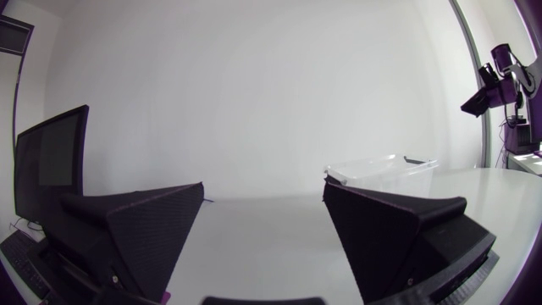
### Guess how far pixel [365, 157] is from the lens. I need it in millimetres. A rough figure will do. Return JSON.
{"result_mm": 766}

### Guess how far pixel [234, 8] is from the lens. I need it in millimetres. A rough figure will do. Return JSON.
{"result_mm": 790}

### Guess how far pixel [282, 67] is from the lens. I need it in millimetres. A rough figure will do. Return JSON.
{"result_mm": 784}

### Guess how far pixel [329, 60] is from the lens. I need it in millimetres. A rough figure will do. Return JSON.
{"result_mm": 764}

